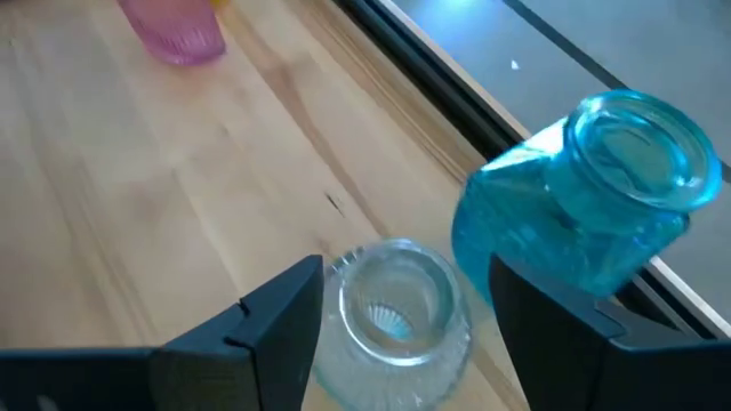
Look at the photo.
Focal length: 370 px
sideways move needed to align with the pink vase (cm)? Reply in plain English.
Just about 15.5cm to the left.
